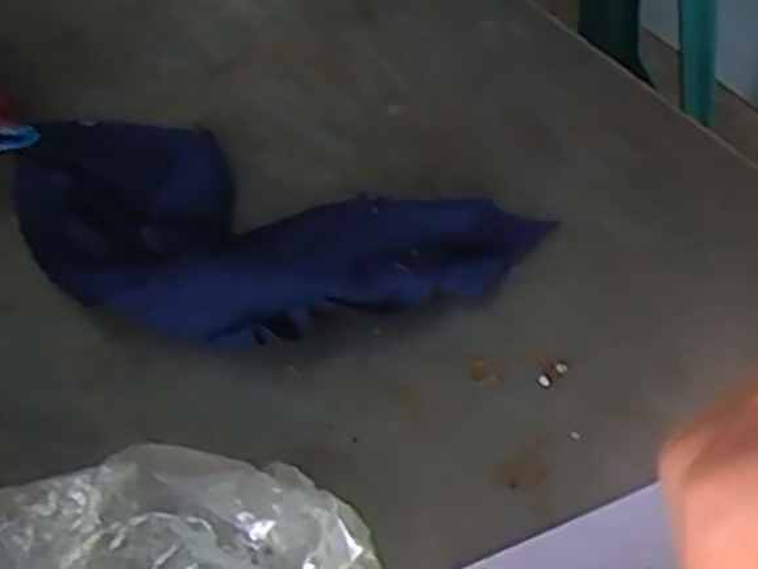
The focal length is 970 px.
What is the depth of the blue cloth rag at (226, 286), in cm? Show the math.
Edges: (15, 157), (504, 276)
Actual size: about 19.6 cm
Apparent size = sqrt((504 - 15)^2 + (276 - 157)^2) = 503 px
Depth = focal length * actual size / apparent size = 970 * 19.6 / 503 = 37.8 cm
